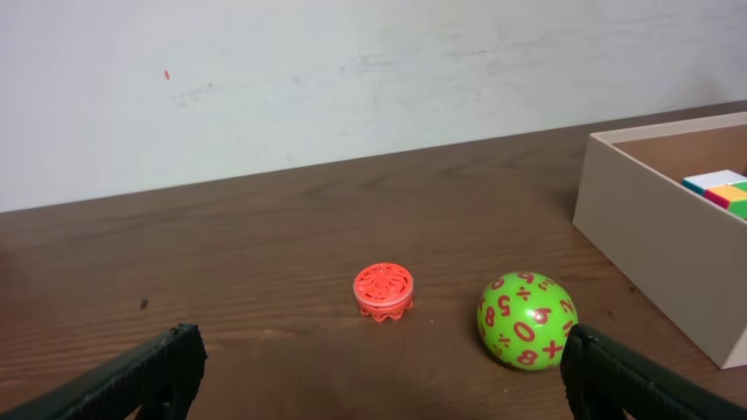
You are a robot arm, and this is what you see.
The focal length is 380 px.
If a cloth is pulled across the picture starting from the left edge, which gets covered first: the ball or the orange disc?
the orange disc
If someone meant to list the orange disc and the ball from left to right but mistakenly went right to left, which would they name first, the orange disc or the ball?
the ball
